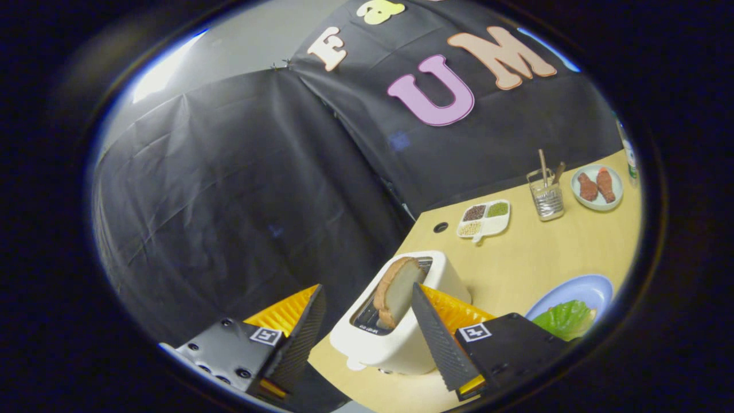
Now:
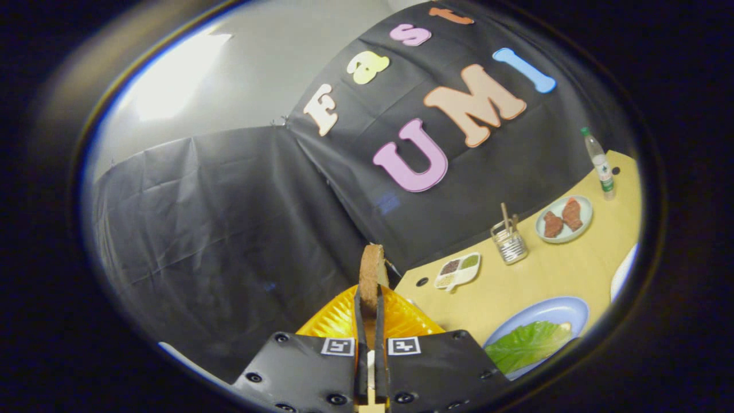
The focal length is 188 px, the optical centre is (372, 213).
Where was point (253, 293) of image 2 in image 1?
[250, 243]
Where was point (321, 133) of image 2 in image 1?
[327, 68]
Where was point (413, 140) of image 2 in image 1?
[434, 73]
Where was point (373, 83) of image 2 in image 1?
[387, 23]
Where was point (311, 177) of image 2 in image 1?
[316, 112]
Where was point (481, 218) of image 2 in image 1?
[509, 163]
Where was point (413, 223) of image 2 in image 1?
[432, 162]
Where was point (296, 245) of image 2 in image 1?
[299, 183]
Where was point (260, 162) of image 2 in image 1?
[258, 100]
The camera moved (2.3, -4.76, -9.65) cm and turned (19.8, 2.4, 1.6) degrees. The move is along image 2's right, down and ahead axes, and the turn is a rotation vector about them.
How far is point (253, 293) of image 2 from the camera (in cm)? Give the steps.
In image 1: (250, 243)
Lens distortion: too large to triangulate
Depth by eye ≈ 51.2 cm
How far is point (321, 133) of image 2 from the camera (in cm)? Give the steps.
In image 1: (327, 68)
Lens distortion: too large to triangulate
Depth by eye ≈ 104.6 cm
